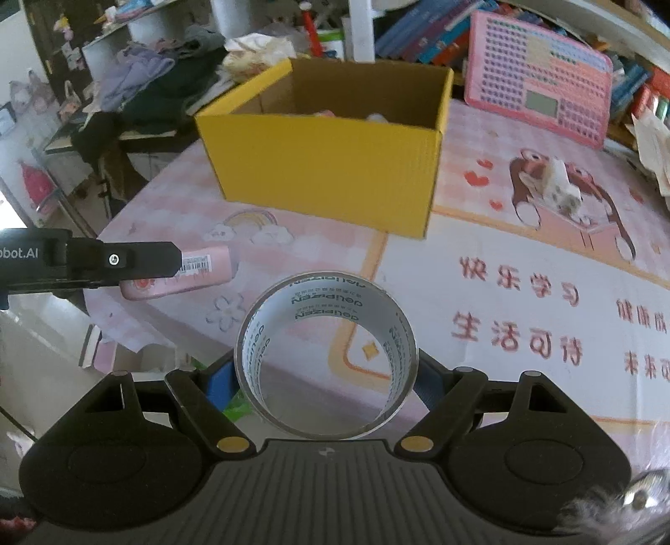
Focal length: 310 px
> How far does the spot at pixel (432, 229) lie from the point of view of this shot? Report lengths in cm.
Around 31 cm.
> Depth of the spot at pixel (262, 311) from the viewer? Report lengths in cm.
Around 12 cm.
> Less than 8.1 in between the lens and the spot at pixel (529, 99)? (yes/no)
No.
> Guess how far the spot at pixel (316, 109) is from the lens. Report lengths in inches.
Around 17 in.
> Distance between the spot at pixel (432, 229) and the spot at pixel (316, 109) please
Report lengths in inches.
Around 11 in.
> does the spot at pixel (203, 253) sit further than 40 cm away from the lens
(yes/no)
No.
